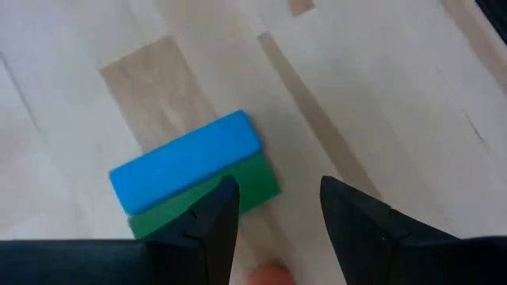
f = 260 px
Which side of the fingers is the blue bar block at (159,174) on, and how far over? -> Close to 58 millimeters left.
For alignment with the green block at (250,171), would you move the gripper left or right? -> Hmm, left.
How far forward along the tool axis does the blue bar block at (159,174) sit relative to the gripper's fingertips? -> Roughly 18 millimeters.
